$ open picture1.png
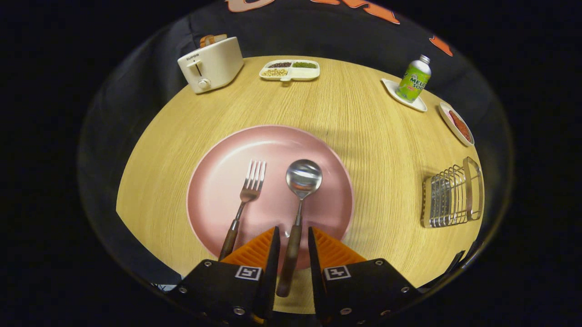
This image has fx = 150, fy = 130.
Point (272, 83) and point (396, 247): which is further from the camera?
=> point (272, 83)
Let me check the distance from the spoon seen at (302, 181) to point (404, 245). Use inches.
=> 7.9
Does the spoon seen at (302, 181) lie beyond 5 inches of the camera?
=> yes
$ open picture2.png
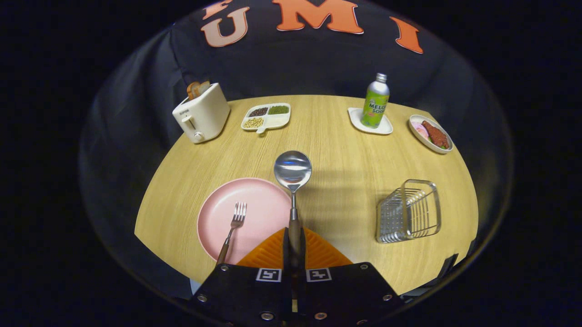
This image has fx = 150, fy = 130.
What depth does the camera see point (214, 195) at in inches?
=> 10.9
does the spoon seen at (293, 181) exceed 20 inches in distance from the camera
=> no
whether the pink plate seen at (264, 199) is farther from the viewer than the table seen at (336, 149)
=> no
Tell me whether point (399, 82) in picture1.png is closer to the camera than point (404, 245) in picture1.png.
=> no
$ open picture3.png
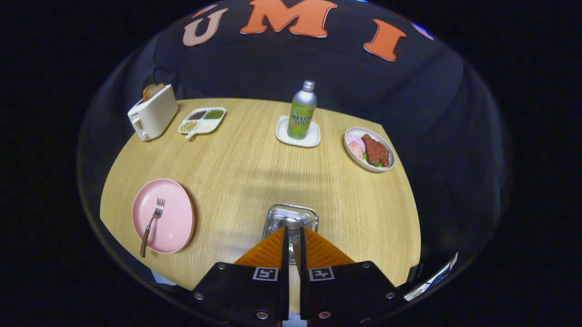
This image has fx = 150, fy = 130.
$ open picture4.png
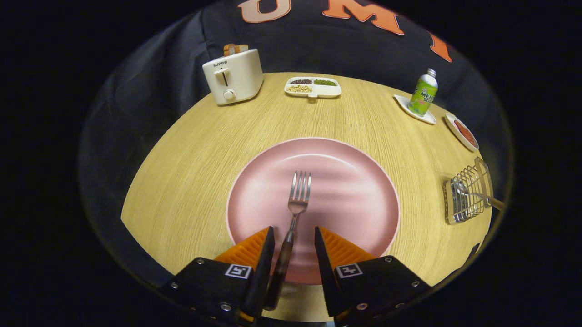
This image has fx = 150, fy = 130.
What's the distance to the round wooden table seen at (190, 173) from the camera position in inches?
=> 8.9
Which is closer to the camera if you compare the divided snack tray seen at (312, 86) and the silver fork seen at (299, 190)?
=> silver fork
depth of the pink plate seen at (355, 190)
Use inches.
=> 7.5
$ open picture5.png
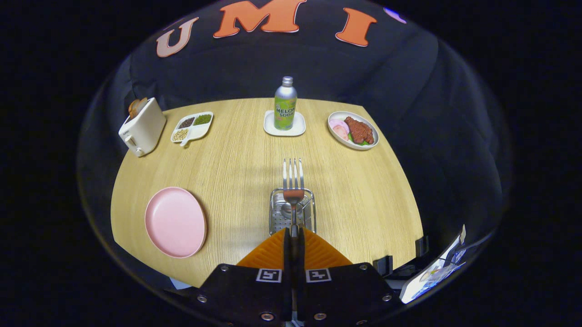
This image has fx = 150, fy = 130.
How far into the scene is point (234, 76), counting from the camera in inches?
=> 20.2
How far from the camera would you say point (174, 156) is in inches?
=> 14.5
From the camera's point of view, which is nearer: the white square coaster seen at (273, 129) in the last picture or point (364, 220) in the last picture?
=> point (364, 220) in the last picture
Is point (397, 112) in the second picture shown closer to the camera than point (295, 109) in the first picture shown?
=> no
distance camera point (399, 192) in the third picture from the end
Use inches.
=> 14.5
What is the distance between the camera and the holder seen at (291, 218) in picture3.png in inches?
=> 11.1
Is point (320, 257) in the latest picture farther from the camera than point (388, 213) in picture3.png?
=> no
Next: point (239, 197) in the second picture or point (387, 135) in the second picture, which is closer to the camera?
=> point (239, 197) in the second picture
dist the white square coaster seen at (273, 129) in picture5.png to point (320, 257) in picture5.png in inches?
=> 17.5
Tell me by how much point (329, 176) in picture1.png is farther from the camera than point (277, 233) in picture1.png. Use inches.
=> 2.2
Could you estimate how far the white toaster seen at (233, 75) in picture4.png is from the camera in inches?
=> 10.3
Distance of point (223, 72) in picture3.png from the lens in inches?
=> 19.8
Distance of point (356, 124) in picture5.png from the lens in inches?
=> 18.9
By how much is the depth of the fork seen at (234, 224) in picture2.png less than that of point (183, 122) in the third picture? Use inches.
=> 5.7
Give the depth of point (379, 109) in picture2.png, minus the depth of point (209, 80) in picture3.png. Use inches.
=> -8.4
